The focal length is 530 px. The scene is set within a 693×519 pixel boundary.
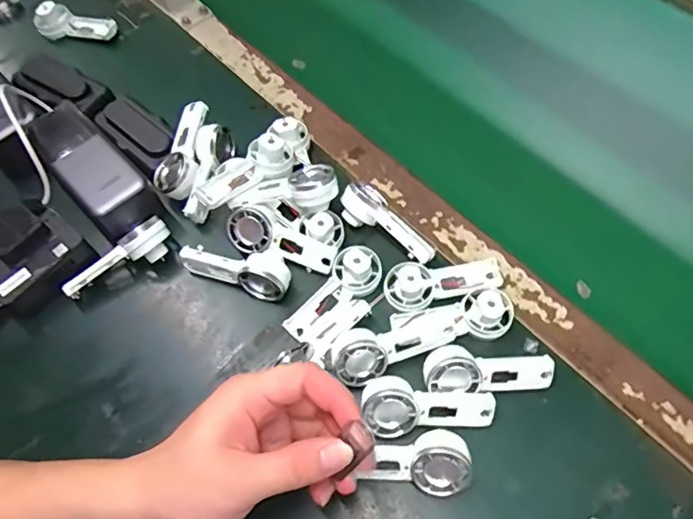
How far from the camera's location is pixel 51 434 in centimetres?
38.7

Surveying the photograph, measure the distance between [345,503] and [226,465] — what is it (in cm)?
13.0

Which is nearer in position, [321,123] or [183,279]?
[183,279]

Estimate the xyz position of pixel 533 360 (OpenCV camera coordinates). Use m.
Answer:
(0.137, 0.074, 0.384)

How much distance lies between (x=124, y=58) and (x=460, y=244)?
0.425 m

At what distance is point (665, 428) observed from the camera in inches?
14.85

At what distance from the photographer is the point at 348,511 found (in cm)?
36.5

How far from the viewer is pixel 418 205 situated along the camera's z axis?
1.553ft

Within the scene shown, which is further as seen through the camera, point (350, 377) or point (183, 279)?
point (183, 279)

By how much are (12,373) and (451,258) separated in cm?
36.6

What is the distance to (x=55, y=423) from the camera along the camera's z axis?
391 millimetres

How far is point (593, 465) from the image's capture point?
1.210 ft

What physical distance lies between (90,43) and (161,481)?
506mm

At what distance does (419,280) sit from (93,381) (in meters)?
0.264

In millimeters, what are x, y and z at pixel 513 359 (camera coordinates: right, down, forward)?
(123, 73, 385)

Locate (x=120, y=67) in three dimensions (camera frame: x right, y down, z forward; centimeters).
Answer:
(-25.0, -21.2, 58.3)

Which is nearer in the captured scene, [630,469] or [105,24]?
[630,469]

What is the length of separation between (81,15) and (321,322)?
0.471m

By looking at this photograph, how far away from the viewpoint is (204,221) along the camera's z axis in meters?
0.469

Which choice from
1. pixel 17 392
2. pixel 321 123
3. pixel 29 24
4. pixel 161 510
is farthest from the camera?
pixel 29 24

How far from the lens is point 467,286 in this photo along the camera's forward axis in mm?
431

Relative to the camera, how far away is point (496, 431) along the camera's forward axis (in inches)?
14.96

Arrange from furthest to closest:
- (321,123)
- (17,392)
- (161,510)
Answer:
1. (321,123)
2. (17,392)
3. (161,510)
